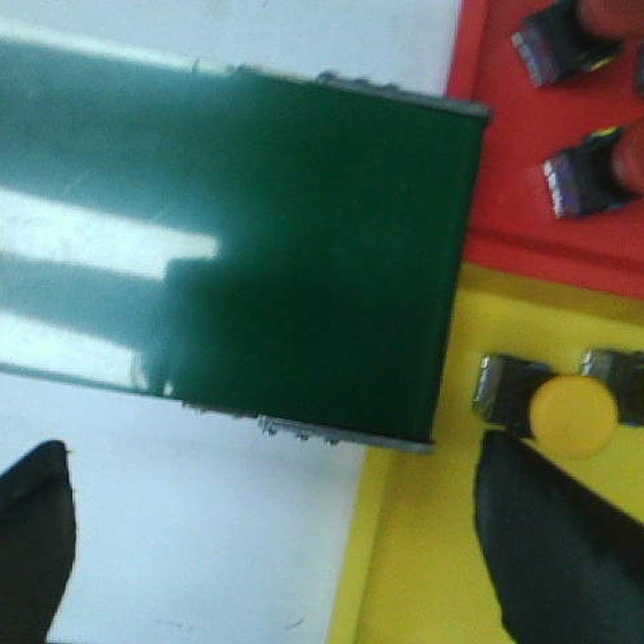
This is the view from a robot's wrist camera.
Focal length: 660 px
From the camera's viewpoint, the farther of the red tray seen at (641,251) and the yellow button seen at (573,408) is the red tray.
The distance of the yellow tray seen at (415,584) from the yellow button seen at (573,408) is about 142 millimetres.
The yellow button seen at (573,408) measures 37 millimetres across.
